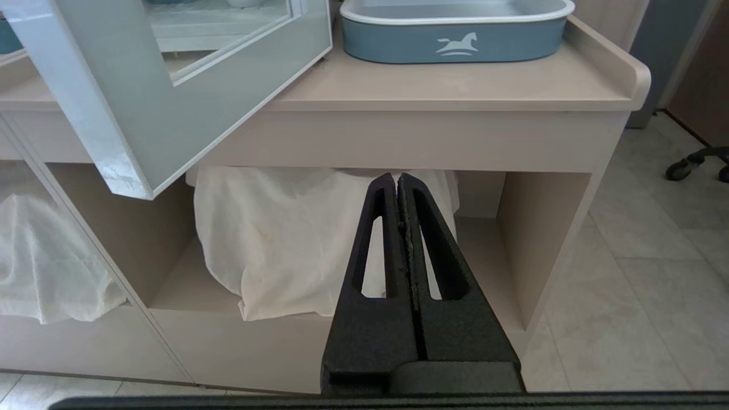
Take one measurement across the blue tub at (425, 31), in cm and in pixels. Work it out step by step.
True span ~ 30.9 cm
Endpoints: (343, 31), (562, 31)
Apparent span = 562 - 343 = 219 px
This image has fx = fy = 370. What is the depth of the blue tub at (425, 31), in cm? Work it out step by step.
Depth = focal length * true span / apparent span = 370 * 30.9 / 219 = 52.2 cm
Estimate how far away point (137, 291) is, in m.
0.785
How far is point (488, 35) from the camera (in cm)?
49.6
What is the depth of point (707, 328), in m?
1.211
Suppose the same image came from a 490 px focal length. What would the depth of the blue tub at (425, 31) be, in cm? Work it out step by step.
Depth = focal length * true span / apparent span = 490 * 30.9 / 219 = 69.1 cm
